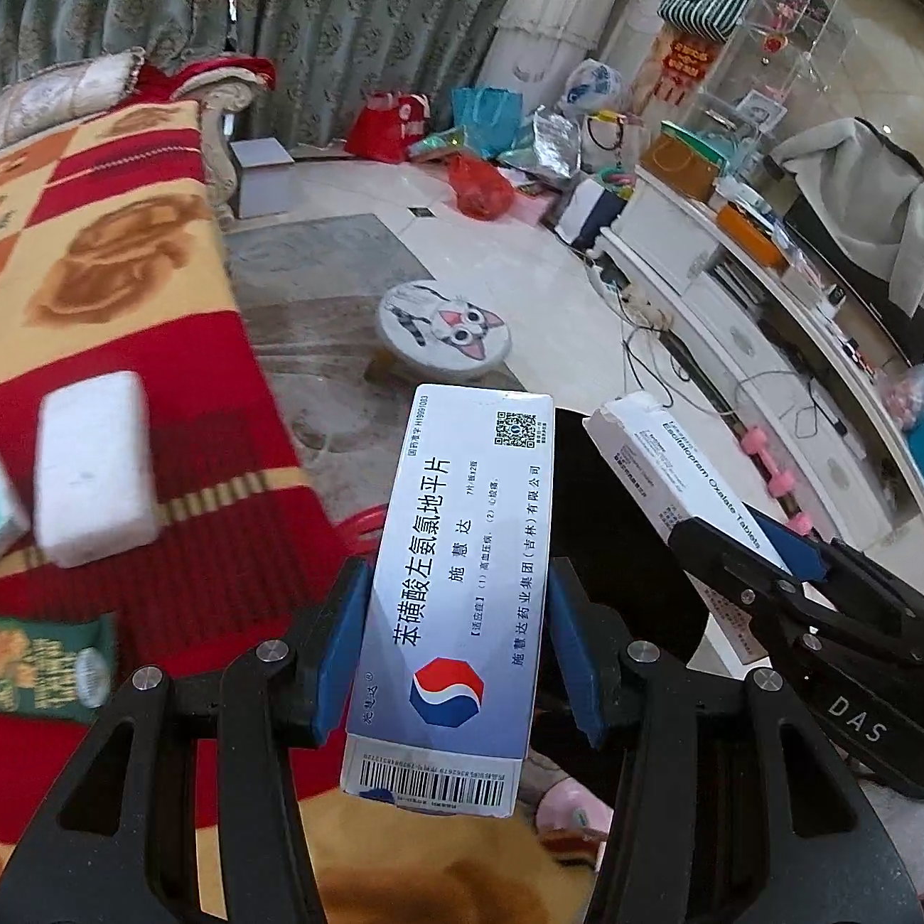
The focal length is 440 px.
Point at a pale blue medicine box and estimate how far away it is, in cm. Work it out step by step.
Location: (463, 569)
Opposite edges: (372, 588), (543, 612)
Span in the image = sqrt((543 - 372)^2 + (612 - 588)^2) = 173 px
Real span: about 4.5 cm
Depth = focal length * real span / span in the image = 440 * 4.5 / 173 = 11.4 cm
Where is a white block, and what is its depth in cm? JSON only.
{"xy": [89, 470], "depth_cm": 13.9}
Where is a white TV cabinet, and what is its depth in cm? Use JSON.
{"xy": [783, 342], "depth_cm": 113.8}
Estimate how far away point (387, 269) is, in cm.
113.0
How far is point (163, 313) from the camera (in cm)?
23.0
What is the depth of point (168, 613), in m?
0.148
